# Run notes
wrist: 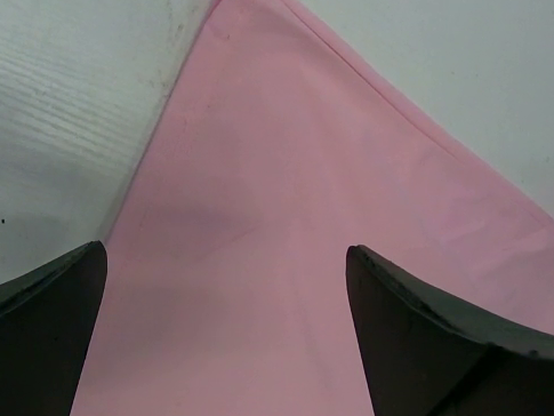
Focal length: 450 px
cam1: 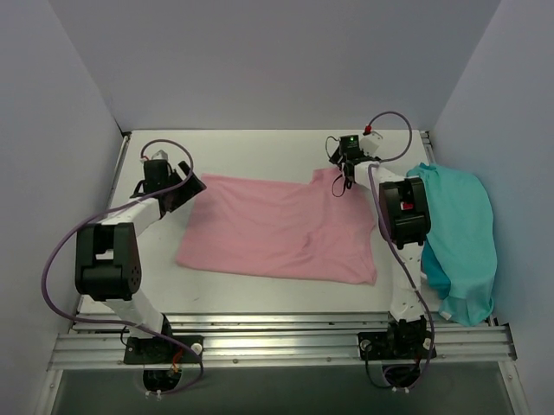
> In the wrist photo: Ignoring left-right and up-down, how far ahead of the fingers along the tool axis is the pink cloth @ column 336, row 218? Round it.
about 8 cm
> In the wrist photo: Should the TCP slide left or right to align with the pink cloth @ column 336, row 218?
right
